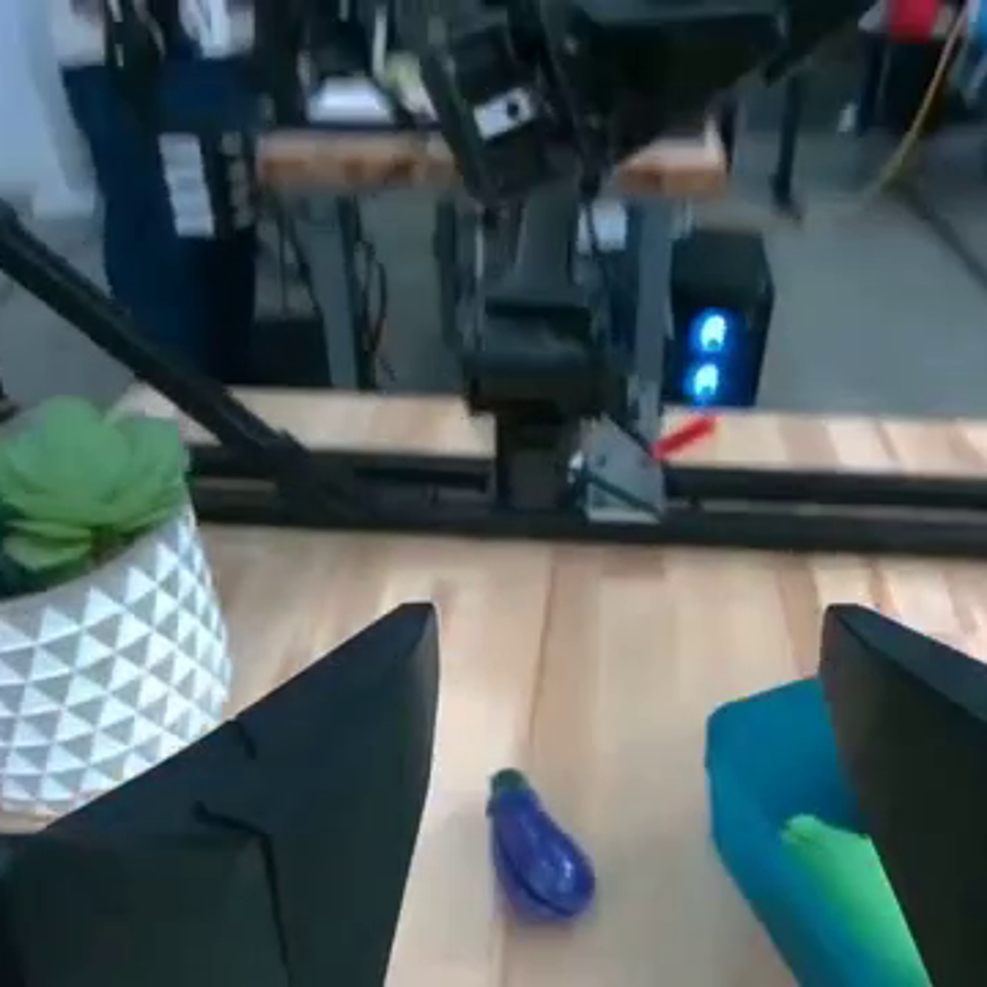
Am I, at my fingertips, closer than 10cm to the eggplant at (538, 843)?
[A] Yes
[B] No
B
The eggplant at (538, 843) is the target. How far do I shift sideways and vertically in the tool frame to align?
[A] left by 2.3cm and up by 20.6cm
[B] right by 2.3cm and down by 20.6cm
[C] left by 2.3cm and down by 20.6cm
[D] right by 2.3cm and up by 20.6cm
C
